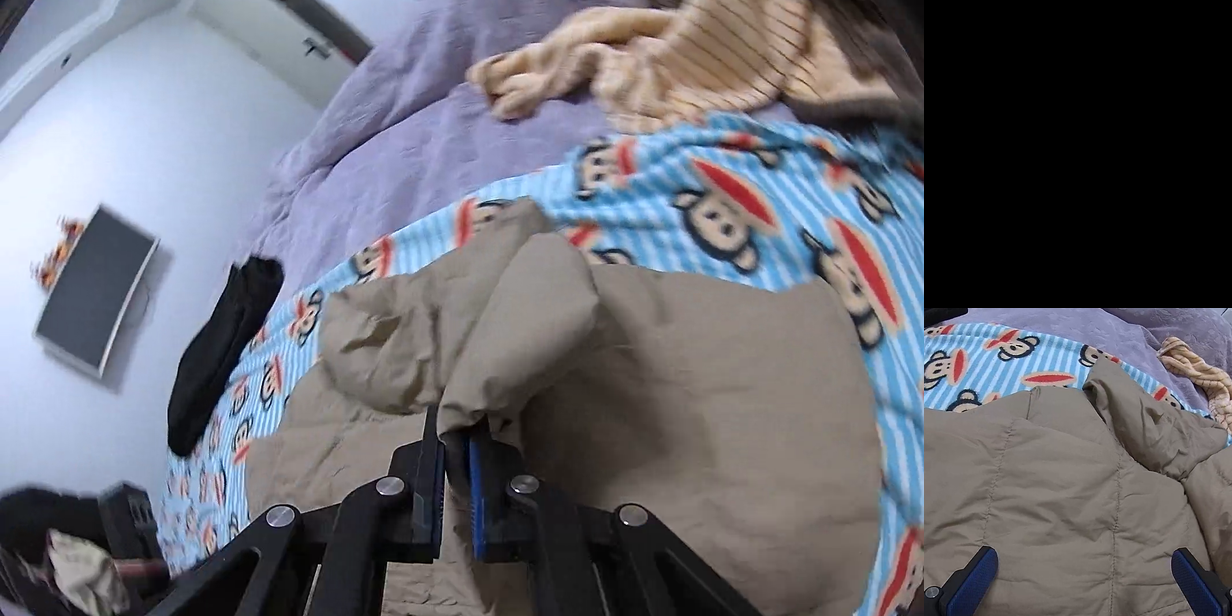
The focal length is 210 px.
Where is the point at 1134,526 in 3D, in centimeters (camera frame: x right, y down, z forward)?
(4.9, 5.4, 16.7)

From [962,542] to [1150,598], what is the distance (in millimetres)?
156

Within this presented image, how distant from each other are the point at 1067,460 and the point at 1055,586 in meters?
0.10

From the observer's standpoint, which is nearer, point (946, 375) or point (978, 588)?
point (978, 588)

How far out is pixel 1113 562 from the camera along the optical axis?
0.475ft

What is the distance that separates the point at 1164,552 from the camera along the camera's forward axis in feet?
0.55

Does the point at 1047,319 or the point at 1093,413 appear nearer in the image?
the point at 1093,413

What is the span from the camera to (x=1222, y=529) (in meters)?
0.19

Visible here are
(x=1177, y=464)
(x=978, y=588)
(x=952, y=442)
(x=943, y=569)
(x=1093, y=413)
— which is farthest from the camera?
(x=1177, y=464)

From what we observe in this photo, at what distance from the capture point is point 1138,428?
21.4 cm

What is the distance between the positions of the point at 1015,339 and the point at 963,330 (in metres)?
0.09

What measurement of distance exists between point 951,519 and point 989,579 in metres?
0.05

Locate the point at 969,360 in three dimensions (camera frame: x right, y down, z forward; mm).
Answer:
(-149, -145, 236)

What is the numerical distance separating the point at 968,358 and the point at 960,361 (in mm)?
13

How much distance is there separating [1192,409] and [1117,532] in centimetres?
38.0

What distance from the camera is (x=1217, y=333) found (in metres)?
0.47

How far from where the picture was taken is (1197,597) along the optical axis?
6.6 centimetres

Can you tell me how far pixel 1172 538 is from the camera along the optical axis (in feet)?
0.59

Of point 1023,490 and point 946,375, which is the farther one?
point 946,375

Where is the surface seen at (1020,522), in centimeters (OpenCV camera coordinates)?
(-3.9, 4.0, 13.4)

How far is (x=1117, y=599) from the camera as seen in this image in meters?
0.13

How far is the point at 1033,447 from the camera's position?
15.9cm

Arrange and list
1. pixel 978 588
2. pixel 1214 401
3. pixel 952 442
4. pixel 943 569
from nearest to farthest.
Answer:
pixel 978 588 → pixel 943 569 → pixel 952 442 → pixel 1214 401
